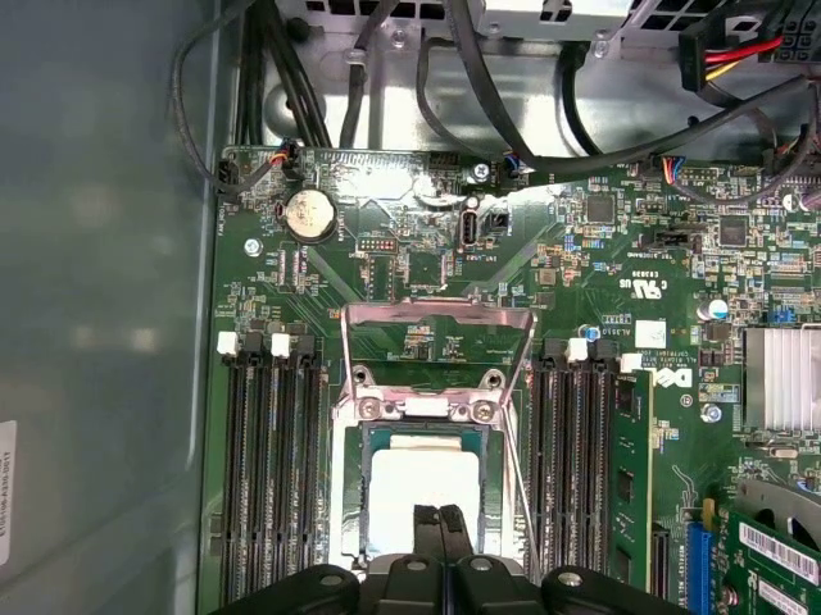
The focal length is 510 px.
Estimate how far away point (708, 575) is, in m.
0.200
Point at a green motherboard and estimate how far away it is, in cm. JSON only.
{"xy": [438, 310], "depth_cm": 21.0}
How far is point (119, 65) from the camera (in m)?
0.140
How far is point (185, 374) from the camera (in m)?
0.195
